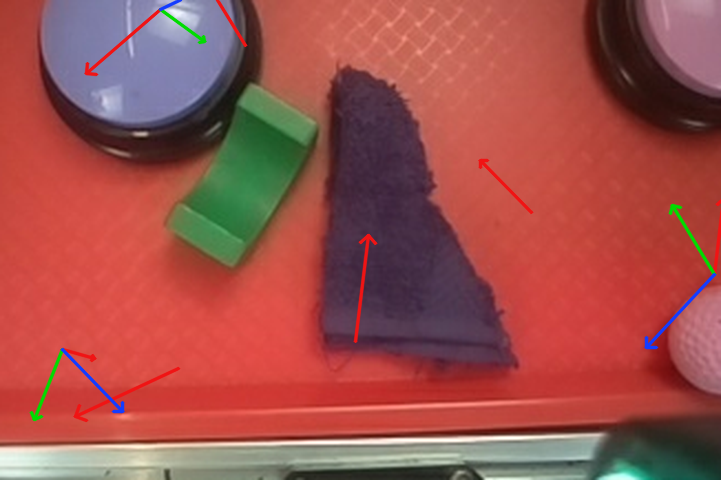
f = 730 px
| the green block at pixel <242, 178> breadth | 3.1cm |
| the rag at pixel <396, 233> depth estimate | 27.7cm |
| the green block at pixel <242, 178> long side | 6.1cm |
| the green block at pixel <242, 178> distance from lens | 27.9cm |
